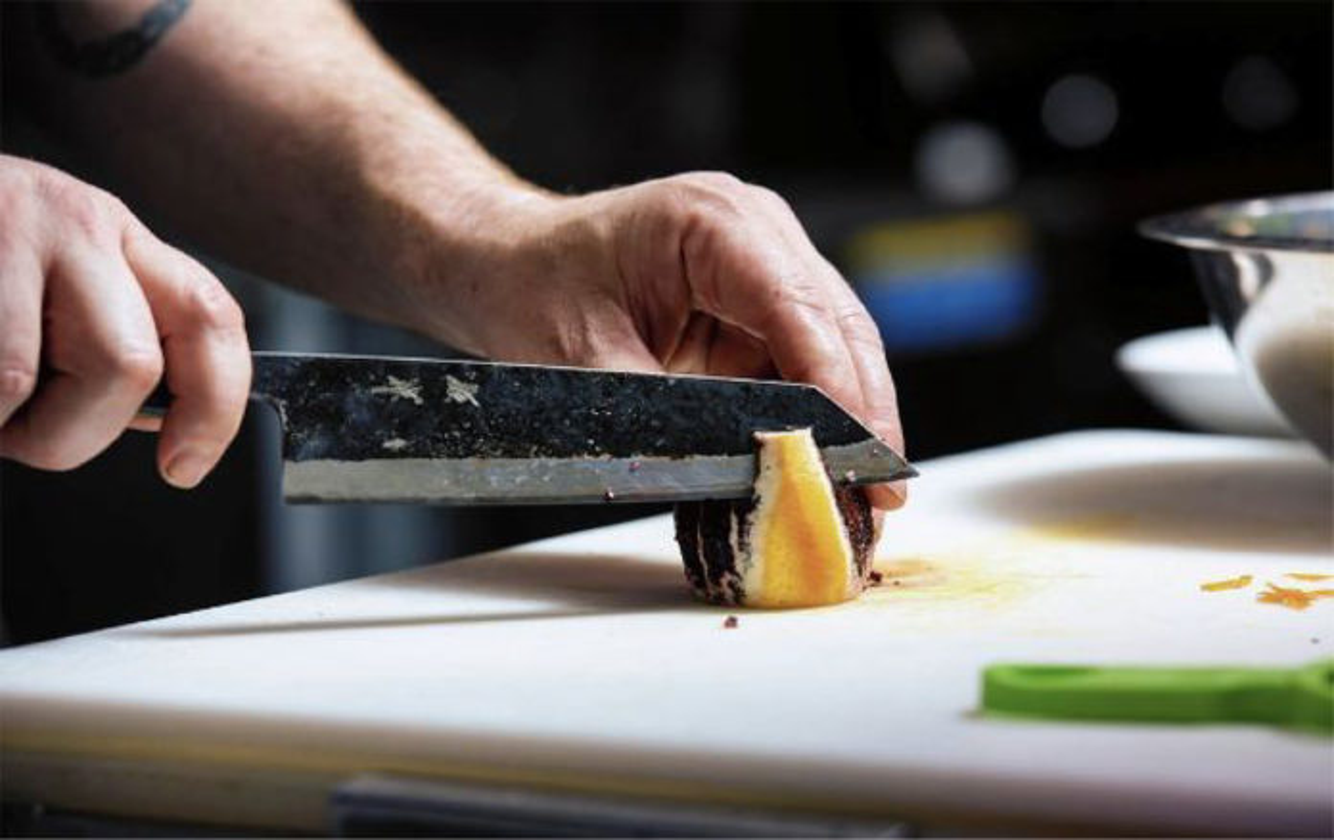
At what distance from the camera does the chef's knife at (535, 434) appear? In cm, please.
Around 99.0 cm.

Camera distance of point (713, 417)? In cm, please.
Around 99.7 cm.

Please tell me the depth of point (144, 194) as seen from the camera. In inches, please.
Around 54.7 in.

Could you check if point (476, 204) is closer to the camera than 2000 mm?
Yes.

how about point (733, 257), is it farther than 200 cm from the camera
No.

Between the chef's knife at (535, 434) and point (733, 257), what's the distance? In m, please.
Around 0.112 m.

